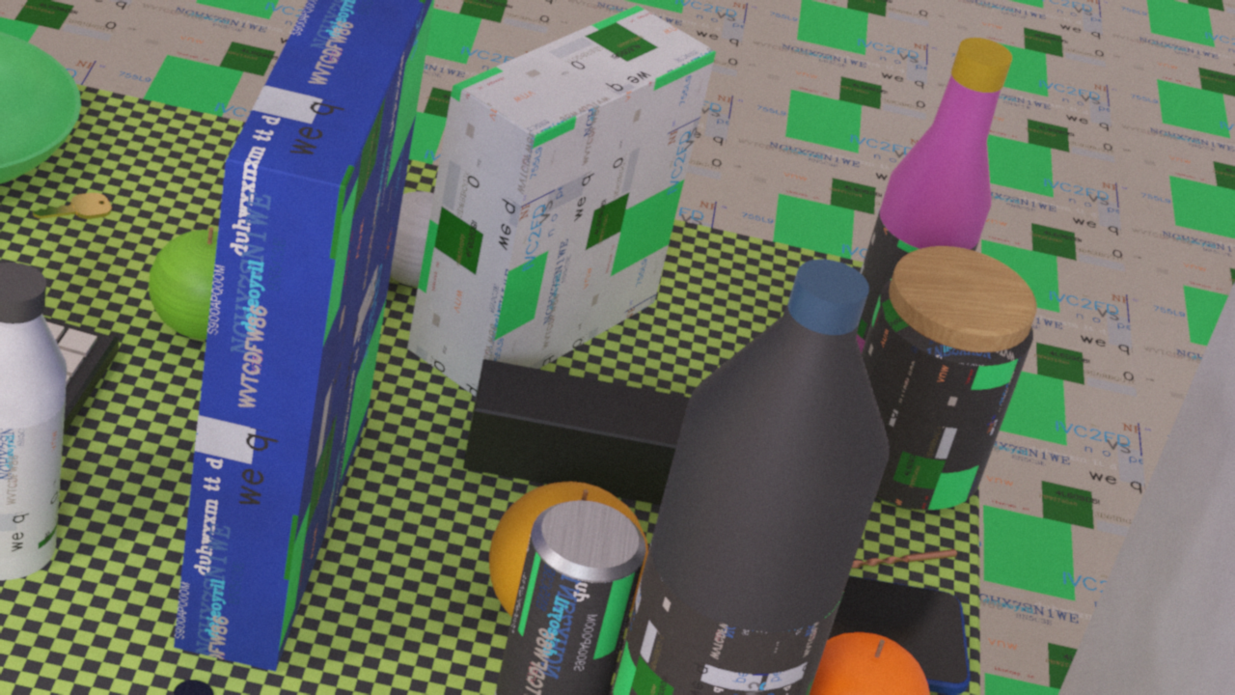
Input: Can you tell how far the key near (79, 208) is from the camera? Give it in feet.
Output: Approximately 4.7 ft
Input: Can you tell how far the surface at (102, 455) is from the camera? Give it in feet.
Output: Approximately 4.2 ft
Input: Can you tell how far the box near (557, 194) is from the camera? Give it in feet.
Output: Approximately 4.3 ft
